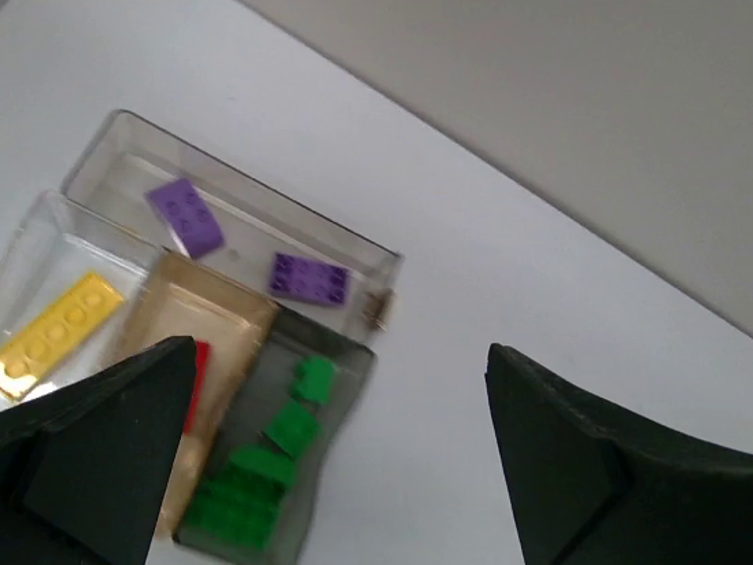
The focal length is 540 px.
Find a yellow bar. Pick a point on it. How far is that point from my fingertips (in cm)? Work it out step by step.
Where the fingertips would meet: pixel (337, 353), depth ≈ 14.9 cm
Yellow bar: pixel (51, 354), depth ≈ 36.2 cm
Forward = object depth - fingertip depth = 36.2 - 14.9 = 21.3 cm
Right of the fingertips ≈ -20.3 cm
Down from the fingertips ≈ 2.5 cm
Straight-line distance = √(forward² + right² + down²) = √(21.3² + (-20.3)² + 2.5²) = 29.5 cm
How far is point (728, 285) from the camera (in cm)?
57.0
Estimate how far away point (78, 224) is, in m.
0.383
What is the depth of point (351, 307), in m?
0.467
